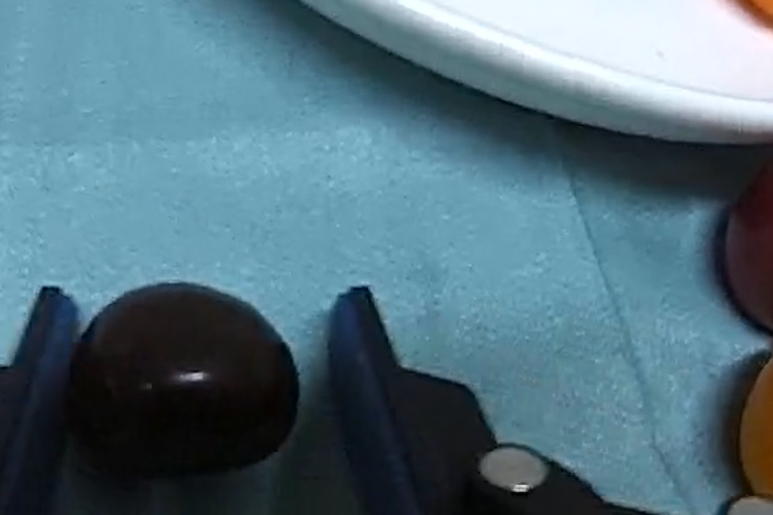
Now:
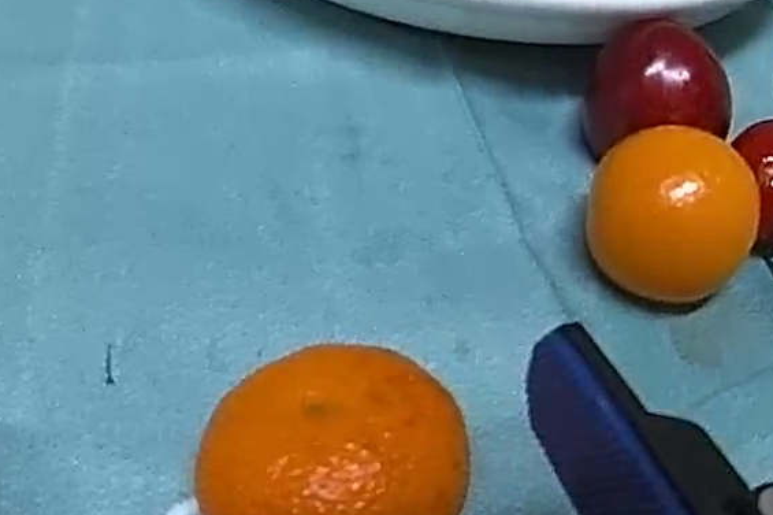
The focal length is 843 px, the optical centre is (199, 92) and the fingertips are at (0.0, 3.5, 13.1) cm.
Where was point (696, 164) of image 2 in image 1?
out of view
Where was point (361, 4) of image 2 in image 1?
[438, 66]
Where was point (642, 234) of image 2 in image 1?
out of view
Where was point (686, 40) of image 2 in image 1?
out of view
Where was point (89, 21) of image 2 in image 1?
[31, 63]
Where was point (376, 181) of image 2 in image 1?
[465, 362]
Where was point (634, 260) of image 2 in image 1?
out of view
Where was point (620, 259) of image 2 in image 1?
out of view
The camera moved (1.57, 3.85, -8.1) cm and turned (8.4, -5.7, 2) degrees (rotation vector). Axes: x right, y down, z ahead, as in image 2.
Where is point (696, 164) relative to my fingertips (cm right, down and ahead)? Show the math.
Match in image 1: out of view, so can't triangulate
Depth by eye: about 15.1 cm
Right of the camera: about 10.2 cm
Down from the camera: about 1.5 cm
Offset = (right, down, depth) - fingertips = (10.2, 1.5, 15.1) - (0.0, 3.5, 13.1) = (10.2, -2.0, 2.0) cm
If I closed now, would that point be between the fingertips? no
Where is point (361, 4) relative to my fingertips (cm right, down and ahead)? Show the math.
Match in image 1: (438, 66)
Lens distortion: small
With the camera's turn undone = (438, 66) rotated by (-8.4, 5.7, -2) degrees = (534, 181)
Shift in y = 181 - 4 = 177 px
Pixels from centre = 181 - 92 = 89 px
Depth = (focal length * move down - pixels from centre * move ahead) / shift = (843 * 3.85 - 89 * (-8.1)) / 177 = (3245.55 - (-720.9)) / 177 = 3966.45 / 177 = 22.4 cm
Right of the camera = (x - centre x) * depth / focal length = (361 - 199) * 22.4 / 843 = 4.3 cm
Down from the camera = (y - centre y) * depth / focal length = (4 - 92) * 22.4 / 843 = -2.3 cm
Offset = (right, down, depth) - fingertips = (4.3, -2.3, 22.4) - (0.0, 3.5, 13.1) = (4.3, -5.8, 9.3) cm
If I closed now, would that point be between the fingertips? no
